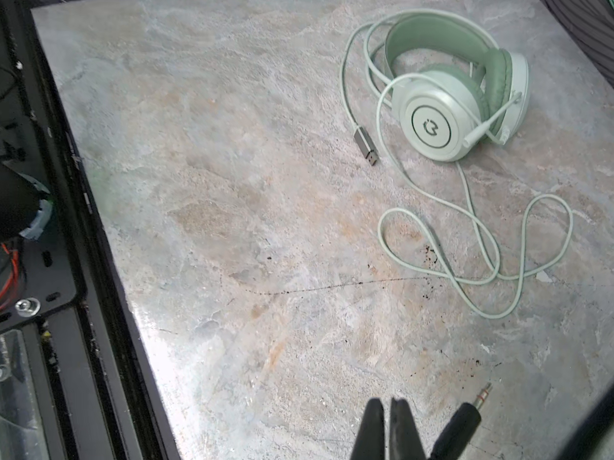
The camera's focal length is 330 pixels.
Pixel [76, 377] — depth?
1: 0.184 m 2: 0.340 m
2
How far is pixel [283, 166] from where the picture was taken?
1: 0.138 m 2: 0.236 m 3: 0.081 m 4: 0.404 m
4
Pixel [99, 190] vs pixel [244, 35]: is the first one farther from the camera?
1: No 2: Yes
1
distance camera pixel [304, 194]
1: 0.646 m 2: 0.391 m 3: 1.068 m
2
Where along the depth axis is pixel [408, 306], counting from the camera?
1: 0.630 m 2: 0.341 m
2
